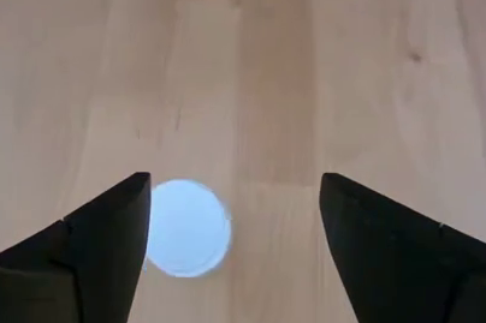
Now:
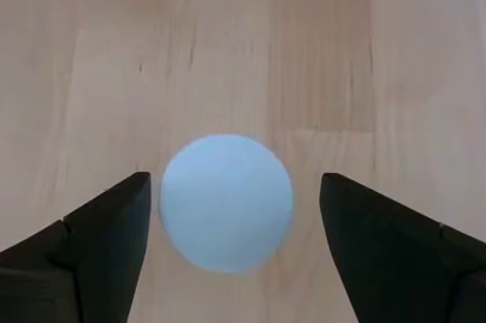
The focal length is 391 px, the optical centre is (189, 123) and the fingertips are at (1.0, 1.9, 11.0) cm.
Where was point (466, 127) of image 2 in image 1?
[386, 186]
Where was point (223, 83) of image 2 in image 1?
[200, 146]
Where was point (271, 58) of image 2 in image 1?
[237, 128]
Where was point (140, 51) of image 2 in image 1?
[137, 120]
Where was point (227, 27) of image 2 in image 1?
[205, 103]
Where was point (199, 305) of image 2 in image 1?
[177, 320]
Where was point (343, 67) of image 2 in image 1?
[291, 137]
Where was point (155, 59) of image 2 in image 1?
[149, 127]
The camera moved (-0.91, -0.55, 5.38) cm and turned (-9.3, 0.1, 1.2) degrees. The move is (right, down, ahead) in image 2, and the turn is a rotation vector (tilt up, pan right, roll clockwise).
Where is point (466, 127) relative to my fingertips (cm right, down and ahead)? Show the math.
Same point in image 1: (386, 186)
Lens distortion: small
With the camera's turn undone = (386, 186) rotated by (9.3, -0.1, -1.2) degrees = (383, 118)
Disparity in x = 383 - 466 = -83 px
Pixels from centre = 383 - 189 = 194 px
Depth = (focal length × move right - pixels from centre × move ahead) / disparity = (391 × (-0.91) - 194 × 5.38) / (-83) = (-355.81 - 1043.72) / (-83) = -1399.53 / (-83) = 16.9 cm
Right of the camera = (x - centre x) × depth / focal length = (466 - 189) × 16.9 / 391 = 12.0 cm
Down from the camera = (y - centre y) × depth / focal length = (127 - 123) × 16.9 / 391 = 0.2 cm
From the fingertips = (right, down, depth) - fingertips = (12.0, 0.2, 16.9) - (1.0, 1.9, 11.0) = (11.0, -1.7, 5.9) cm
Between the fingers? no
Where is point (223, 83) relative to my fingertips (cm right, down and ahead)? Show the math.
Same point in image 1: (200, 146)
Lens distortion: small
With the camera's turn undone = (200, 146) rotated by (9.3, -0.1, -1.2) degrees = (199, 82)
Disparity in x = 199 - 223 = -24 px
Pixels from centre = 199 - 189 = 10 px
Depth = (focal length × move right - pixels from centre × move ahead) / disparity = (391 × (-0.91) - 10 × 5.38) / (-24) = (-355.81 - 53.8) / (-24) = -409.61 / (-24) = 17.1 cm
Right of the camera = (x - centre x) × depth / focal length = (223 - 189) × 17.1 / 391 = 1.5 cm
Down from the camera = (y - centre y) × depth / focal length = (83 - 123) × 17.1 / 391 = -1.7 cm
From the fingertips = (right, down, depth) - fingertips = (1.5, -1.7, 17.1) - (1.0, 1.9, 11.0) = (0.5, -3.6, 6.1) cm
Between the fingers? no
